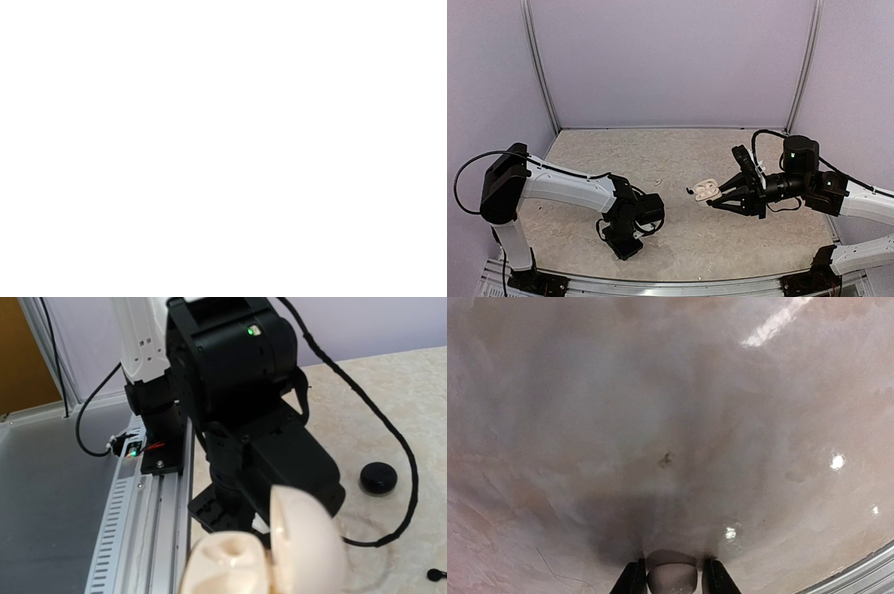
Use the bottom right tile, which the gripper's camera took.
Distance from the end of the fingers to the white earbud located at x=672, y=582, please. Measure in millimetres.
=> 6 mm, roughly.
